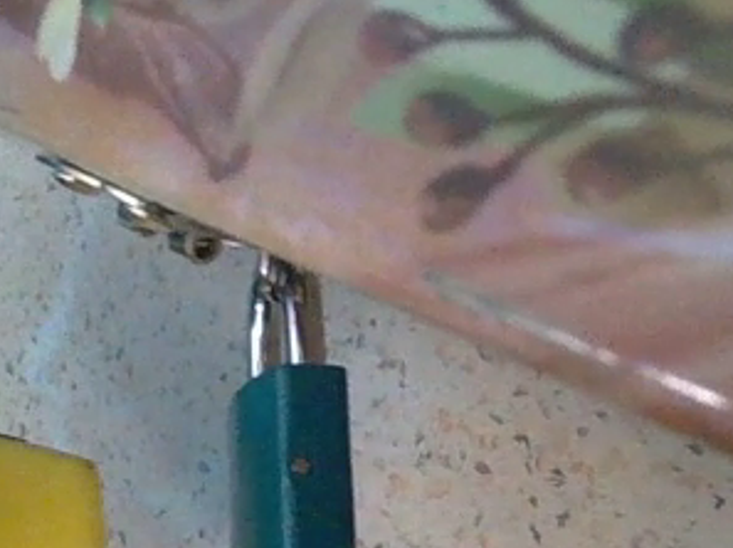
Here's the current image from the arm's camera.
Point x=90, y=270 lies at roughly 10.0 inches from the camera.
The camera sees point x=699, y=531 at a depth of 4.8 inches.
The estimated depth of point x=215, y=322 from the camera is 8.2 inches.
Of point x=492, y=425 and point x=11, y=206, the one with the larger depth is point x=11, y=206.
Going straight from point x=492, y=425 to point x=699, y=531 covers 1.4 inches.
